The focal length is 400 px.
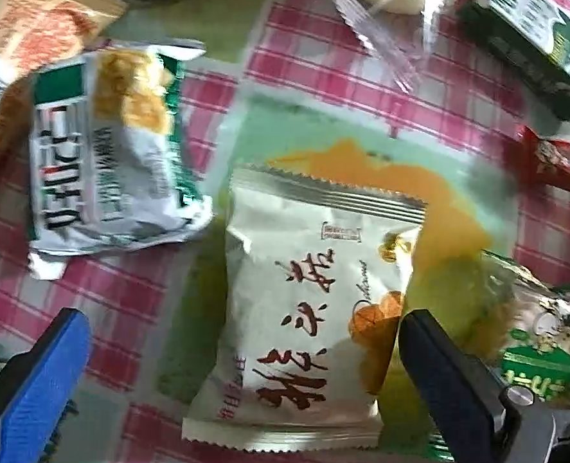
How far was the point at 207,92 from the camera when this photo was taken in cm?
14.1

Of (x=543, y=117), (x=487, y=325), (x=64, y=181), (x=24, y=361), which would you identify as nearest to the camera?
(x=24, y=361)

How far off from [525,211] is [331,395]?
0.358ft

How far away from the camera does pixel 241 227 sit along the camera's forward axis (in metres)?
0.118

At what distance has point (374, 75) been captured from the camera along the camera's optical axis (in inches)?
5.81

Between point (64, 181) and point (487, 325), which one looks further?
point (487, 325)

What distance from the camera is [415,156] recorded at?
14.4 centimetres

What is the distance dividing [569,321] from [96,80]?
7.38 inches

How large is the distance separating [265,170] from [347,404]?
7.7 centimetres

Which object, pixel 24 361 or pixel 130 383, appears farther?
pixel 130 383

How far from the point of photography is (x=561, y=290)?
0.126 m

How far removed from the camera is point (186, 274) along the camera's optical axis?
0.130m

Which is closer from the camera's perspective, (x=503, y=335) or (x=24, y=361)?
(x=24, y=361)

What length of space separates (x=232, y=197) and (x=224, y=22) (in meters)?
0.080

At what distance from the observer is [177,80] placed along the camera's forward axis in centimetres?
12.0

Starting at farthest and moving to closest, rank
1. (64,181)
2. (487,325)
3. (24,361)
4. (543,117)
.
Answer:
(543,117) → (487,325) → (64,181) → (24,361)

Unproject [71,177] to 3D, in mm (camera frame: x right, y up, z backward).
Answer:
(-65, 16, -107)

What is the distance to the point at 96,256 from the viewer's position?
12.8 cm

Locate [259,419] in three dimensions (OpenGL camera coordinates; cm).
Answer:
(-0.6, -5.7, -11.0)

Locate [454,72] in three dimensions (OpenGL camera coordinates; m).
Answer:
(0.076, 0.067, -0.151)

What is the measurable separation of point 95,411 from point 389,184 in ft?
0.444

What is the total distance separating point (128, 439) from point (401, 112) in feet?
0.525

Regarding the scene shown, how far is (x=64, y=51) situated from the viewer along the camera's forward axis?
0.413 ft
